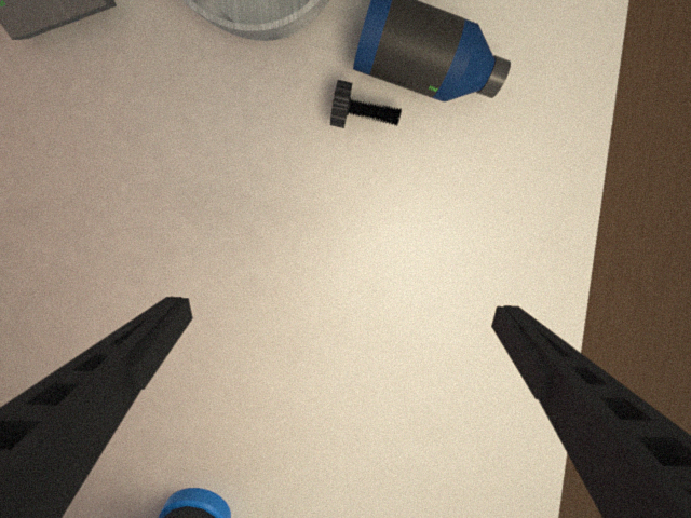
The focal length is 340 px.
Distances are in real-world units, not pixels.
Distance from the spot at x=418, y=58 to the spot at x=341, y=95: 6.6 cm
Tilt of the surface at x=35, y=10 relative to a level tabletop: 20°
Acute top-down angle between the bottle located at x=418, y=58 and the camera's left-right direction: 18°
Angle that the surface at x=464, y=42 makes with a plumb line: 80°
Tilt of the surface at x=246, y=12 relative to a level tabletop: 0°
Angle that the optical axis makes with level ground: 75°
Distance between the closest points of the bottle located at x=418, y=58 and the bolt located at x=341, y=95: 1.0 cm
